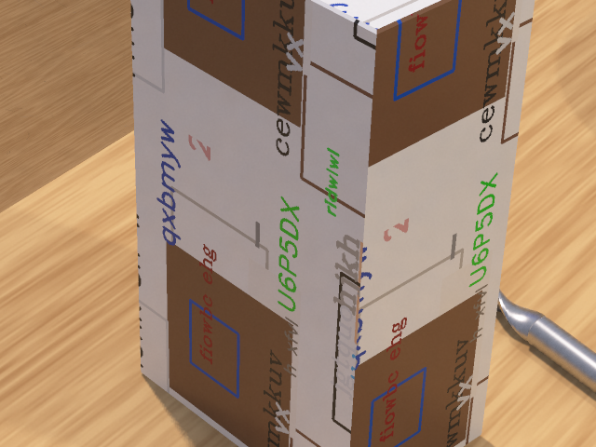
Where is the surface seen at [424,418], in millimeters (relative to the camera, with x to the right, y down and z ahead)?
(38, 59, 532)

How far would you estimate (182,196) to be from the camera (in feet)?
1.72

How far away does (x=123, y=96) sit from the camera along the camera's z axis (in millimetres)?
2210

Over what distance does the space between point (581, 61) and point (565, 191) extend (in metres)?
0.10

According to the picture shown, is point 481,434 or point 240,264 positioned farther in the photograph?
point 481,434

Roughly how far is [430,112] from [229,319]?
106 mm

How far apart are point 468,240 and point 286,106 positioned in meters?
0.07

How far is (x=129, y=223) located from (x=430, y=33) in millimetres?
235

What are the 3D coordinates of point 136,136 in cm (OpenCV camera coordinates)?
(-4.9, -2.6, 52.8)

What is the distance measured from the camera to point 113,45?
231.6 cm

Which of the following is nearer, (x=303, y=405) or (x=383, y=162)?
(x=383, y=162)

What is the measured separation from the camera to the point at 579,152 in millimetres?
704

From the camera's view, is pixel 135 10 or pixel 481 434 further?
pixel 481 434

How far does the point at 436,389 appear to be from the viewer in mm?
529

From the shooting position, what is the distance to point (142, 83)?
515mm

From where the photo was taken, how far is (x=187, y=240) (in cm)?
53.0

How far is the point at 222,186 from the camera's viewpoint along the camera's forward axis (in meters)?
0.51

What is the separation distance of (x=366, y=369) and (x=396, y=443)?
0.04m

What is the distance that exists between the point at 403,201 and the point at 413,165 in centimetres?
1.1

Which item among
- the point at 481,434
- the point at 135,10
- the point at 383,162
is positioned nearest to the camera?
the point at 383,162

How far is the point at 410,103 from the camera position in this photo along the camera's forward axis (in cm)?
45.3

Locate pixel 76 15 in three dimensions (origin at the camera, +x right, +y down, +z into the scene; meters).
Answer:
(-0.301, -0.284, 2.379)

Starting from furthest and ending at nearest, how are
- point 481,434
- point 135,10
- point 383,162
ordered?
point 481,434 → point 135,10 → point 383,162
